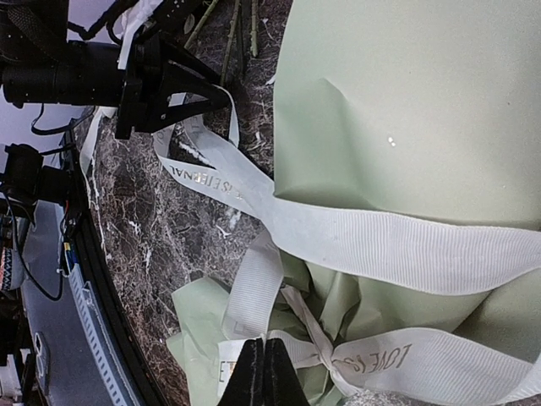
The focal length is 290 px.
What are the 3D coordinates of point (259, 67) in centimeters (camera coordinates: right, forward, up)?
(-0.3, 25.9, 13.1)

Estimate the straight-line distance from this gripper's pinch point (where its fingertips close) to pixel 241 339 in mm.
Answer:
32

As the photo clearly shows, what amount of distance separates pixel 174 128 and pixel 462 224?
299mm

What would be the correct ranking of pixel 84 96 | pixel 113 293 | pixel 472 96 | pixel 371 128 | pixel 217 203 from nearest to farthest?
pixel 472 96 → pixel 371 128 → pixel 84 96 → pixel 217 203 → pixel 113 293

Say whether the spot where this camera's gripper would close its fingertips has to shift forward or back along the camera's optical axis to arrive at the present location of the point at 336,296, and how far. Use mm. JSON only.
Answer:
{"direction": "forward", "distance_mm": 38}

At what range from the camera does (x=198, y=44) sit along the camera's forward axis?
326 mm

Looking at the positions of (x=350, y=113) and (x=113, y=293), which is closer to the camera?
(x=350, y=113)

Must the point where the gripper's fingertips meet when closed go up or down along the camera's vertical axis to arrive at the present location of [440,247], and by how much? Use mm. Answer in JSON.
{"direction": "up", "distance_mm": 38}

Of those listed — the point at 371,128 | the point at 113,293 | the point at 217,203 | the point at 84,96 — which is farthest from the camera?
the point at 113,293

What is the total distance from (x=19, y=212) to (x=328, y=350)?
2.561 ft

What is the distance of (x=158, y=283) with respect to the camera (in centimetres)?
27.9

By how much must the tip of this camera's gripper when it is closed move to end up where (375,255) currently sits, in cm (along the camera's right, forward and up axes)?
(3.9, 0.2, 3.3)

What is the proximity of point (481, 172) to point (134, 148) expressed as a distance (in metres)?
0.374

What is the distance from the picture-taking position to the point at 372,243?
0.097 m

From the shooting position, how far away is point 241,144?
252 mm

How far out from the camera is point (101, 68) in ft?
0.609

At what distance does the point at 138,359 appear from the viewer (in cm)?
28.2

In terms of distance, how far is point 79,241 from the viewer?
40.9 cm

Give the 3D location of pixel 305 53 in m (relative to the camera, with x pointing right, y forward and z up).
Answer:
(0.016, 0.095, 0.054)

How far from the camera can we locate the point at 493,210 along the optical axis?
6.9 centimetres

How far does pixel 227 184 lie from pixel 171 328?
6.02 inches

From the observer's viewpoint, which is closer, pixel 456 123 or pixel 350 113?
pixel 456 123

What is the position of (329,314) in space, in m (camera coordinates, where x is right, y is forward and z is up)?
(0.033, 0.133, -0.054)

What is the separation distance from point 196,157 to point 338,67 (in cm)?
21.2

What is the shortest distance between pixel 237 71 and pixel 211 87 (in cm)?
5.5

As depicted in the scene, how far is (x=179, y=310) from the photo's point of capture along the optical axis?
16.8 centimetres
